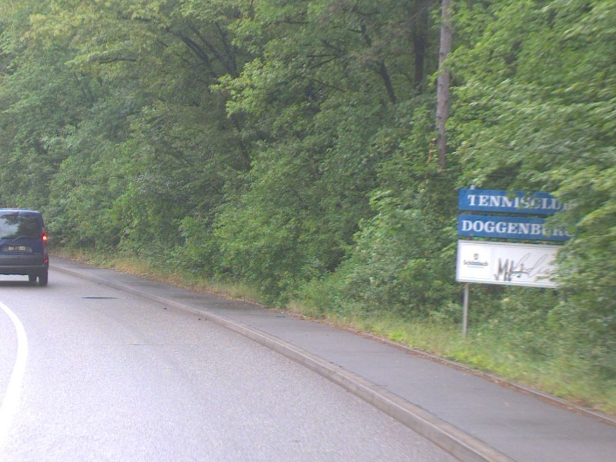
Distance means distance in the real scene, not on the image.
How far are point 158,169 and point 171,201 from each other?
7.62 ft

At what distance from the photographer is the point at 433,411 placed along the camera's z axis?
16729 mm

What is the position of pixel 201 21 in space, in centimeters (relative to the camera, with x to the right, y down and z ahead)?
(-213, -416, 4058)

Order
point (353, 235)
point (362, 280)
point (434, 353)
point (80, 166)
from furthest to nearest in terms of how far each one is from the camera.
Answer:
1. point (80, 166)
2. point (353, 235)
3. point (362, 280)
4. point (434, 353)

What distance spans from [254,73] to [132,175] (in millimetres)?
15937

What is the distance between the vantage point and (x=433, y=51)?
115ft

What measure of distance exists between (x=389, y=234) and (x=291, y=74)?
5.81 meters

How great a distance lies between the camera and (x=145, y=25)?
148 ft

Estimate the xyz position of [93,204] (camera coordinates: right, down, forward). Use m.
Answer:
(-6.25, -0.75, 59.12)

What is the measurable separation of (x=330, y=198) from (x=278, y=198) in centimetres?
100

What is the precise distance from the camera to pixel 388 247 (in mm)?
31332

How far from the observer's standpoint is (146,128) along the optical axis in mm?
60906

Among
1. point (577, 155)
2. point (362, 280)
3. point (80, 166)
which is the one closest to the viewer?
point (577, 155)

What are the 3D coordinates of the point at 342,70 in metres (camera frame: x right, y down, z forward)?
(0.70, -3.24, 41.24)

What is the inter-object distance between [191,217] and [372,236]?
18727 millimetres

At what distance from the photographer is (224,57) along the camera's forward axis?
143ft

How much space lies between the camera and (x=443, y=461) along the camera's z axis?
46.0ft

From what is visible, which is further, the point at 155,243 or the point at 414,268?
the point at 155,243

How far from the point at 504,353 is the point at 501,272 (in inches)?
89.5

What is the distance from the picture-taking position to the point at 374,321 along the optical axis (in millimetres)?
29277

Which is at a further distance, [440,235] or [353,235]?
[353,235]

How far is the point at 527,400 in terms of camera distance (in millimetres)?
17881

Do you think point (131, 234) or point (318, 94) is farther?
point (131, 234)
